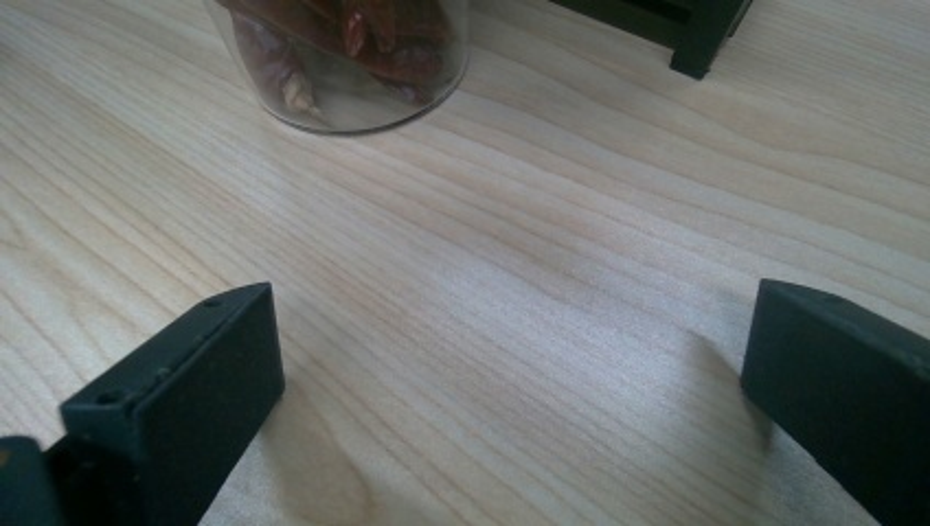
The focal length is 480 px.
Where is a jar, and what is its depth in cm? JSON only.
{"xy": [349, 62], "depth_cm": 10.9}
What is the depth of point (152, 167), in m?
0.12
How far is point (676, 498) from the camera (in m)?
0.09
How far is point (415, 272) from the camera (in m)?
0.11
